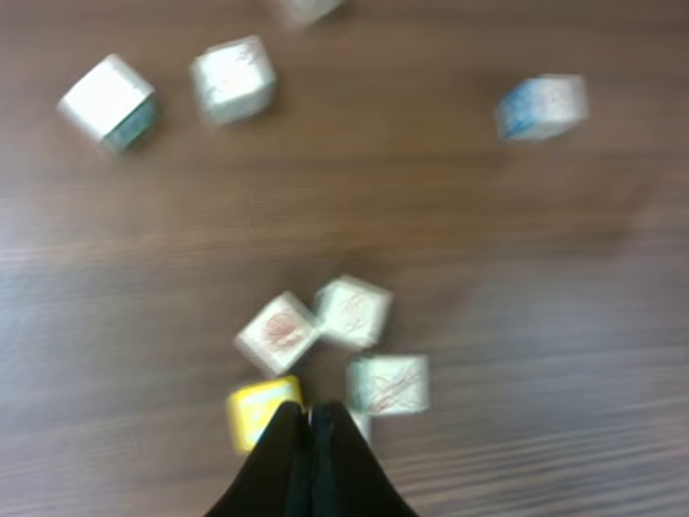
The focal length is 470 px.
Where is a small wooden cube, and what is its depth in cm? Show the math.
Position in the image: (274, 339)
Edges: (258, 314), (301, 357)
Apparent span = sqrt((301 - 258)^2 + (357 - 314)^2) = 61 px
Actual span ≈ 3.1 cm
Depth = focal length * actual span / apparent span = 470 * 3.1 / 61 = 23.9 cm
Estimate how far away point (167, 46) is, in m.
0.283
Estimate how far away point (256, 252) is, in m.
0.273
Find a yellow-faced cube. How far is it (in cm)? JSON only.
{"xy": [254, 401], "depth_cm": 23.1}
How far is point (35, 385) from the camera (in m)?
0.242
